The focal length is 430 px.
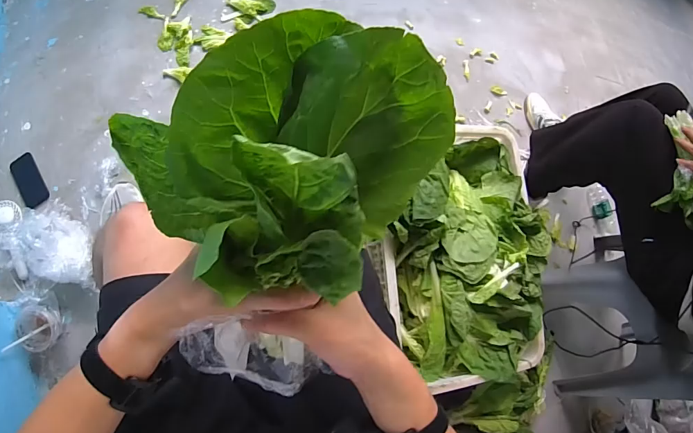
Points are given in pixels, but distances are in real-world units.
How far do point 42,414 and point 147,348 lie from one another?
0.11 meters

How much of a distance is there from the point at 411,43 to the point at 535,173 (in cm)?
102.2

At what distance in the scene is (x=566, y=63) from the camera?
143.7 centimetres

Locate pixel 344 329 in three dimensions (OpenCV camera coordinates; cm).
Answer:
(0.0, 8.5, 31.5)

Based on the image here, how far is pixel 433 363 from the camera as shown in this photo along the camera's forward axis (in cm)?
78.2

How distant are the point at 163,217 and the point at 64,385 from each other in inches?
6.41

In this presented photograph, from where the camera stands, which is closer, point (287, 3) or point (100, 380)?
point (100, 380)

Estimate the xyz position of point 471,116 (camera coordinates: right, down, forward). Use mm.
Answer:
(391, -306, 1253)

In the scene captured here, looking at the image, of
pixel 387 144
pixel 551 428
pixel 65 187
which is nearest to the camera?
pixel 387 144

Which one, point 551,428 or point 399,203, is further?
point 551,428

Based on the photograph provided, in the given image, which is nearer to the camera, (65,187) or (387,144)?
(387,144)

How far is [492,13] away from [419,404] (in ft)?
4.82

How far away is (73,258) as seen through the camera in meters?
0.77

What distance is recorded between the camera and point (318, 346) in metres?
0.31

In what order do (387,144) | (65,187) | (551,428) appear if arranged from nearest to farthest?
(387,144)
(65,187)
(551,428)

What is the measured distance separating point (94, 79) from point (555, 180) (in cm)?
127.7

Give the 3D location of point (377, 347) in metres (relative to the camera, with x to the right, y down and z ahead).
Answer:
(0.026, 0.104, 0.331)

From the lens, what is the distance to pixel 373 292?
1.659 feet

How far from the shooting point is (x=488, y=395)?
0.95 metres

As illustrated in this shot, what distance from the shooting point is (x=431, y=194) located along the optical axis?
0.73 meters

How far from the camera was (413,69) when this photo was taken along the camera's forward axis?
21.6 cm

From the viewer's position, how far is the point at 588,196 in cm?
132.8

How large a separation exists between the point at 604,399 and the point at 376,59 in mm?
1375
